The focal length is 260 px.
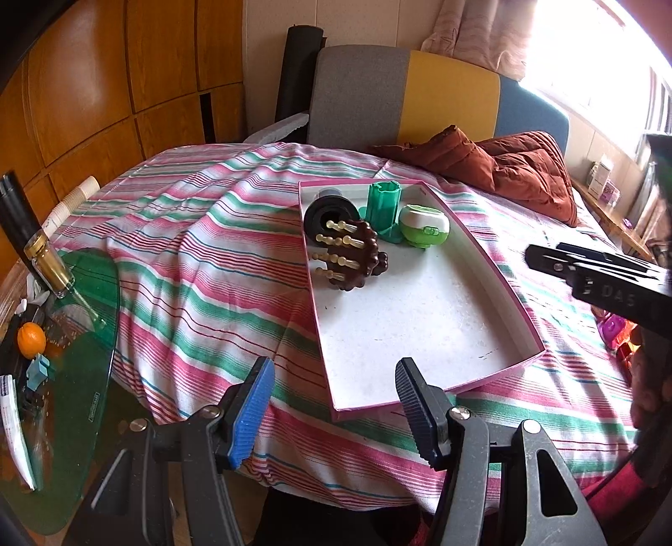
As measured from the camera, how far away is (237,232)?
305 millimetres

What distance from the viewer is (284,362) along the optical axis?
0.186 meters

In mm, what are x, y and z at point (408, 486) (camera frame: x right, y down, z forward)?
(51, 131, 133)

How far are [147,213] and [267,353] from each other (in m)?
0.355

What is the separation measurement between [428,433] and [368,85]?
3.644 feet

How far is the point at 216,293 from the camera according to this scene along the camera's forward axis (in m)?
0.236

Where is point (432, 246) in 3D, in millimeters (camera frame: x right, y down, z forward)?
(118, -56, 289)

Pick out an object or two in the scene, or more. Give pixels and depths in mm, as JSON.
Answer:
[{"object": "striped bedcover", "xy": [188, 260], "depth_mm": 253}]

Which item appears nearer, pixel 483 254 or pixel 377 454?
pixel 377 454

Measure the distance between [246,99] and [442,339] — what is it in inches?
61.85

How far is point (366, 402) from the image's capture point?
17.1 cm

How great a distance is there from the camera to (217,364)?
0.593ft

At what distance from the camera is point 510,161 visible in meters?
0.471

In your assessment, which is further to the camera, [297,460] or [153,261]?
[153,261]

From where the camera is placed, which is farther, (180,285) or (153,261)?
(153,261)

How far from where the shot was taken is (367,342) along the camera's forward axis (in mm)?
204

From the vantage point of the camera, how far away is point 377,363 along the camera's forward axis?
0.192 m

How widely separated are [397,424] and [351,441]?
0.113 ft
